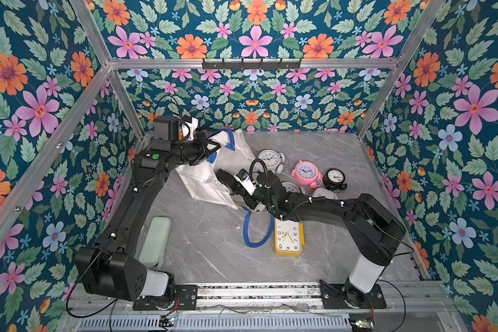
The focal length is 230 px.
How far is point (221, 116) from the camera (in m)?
1.189
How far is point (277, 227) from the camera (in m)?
0.880
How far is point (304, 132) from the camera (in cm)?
125.9
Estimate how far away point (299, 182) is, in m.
1.025
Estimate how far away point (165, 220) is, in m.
0.888
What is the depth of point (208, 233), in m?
0.900
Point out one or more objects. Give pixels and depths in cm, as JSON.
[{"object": "black twin-bell alarm clock", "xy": [332, 179], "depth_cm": 100.7}, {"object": "pale green pad", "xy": [155, 243], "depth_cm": 84.7}]
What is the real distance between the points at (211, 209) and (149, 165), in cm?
49.7
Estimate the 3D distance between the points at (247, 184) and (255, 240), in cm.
24.7
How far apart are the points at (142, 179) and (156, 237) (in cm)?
45.1
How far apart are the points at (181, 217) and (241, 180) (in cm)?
33.4
